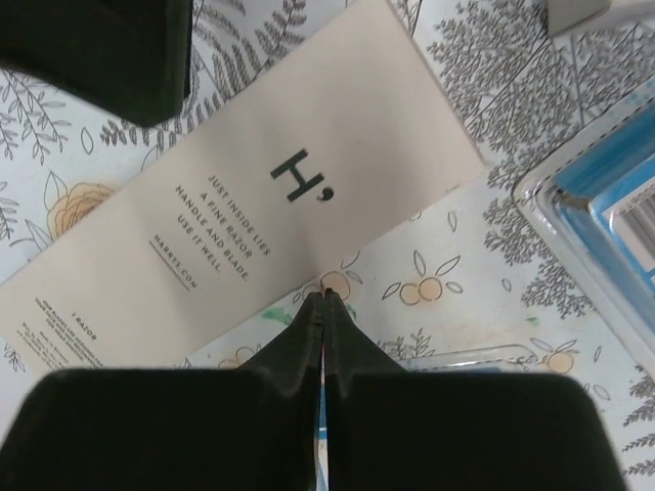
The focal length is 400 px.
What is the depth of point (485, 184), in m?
0.142
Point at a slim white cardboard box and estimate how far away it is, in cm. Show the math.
Pixel: (346, 140)
Edge pixels: (179, 144), (276, 299)
Apparent size = √((276 − 179)² + (299 − 144)²) = 183 px
Real size ≈ 5.4 cm
Distance = focal length × real size ÷ apparent size = 400 × 5.4 ÷ 183 = 11.8 cm
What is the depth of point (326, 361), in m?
0.085
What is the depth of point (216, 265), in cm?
12.3
